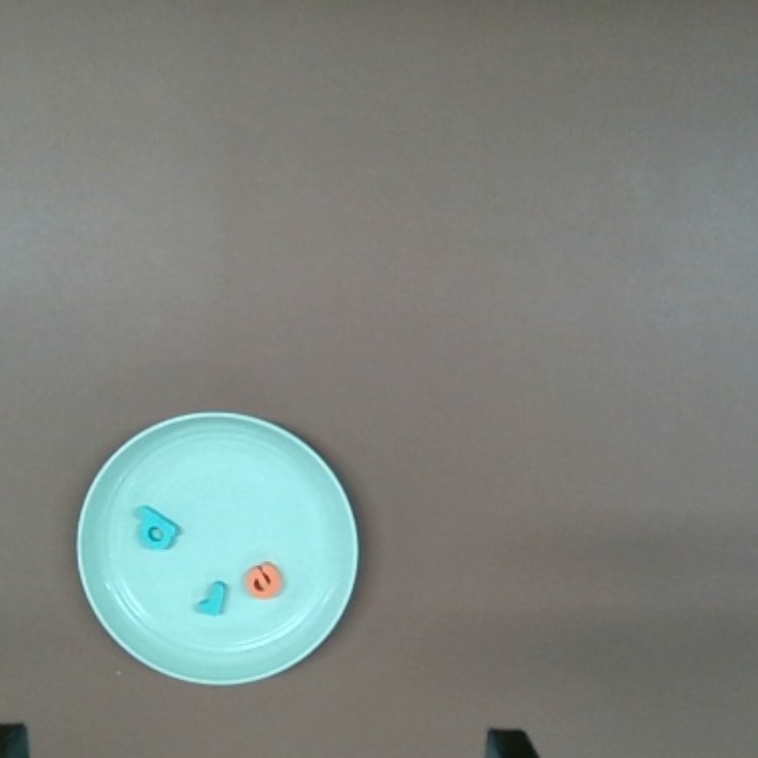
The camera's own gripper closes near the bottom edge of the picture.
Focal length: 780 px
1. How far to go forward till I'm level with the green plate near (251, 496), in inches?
15.8 inches
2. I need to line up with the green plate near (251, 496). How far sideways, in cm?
3.2 centimeters left
